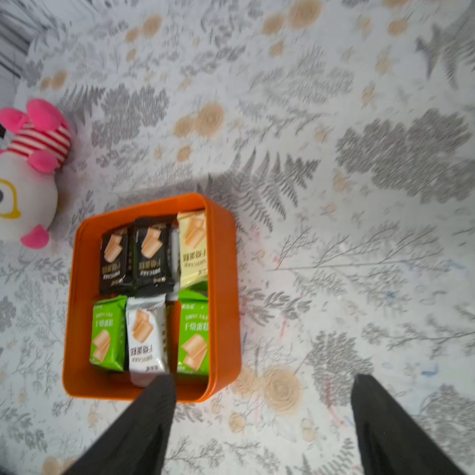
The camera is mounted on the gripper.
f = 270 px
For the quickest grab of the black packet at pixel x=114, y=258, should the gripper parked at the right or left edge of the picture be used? Left
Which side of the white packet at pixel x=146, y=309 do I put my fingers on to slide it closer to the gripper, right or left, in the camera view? Left
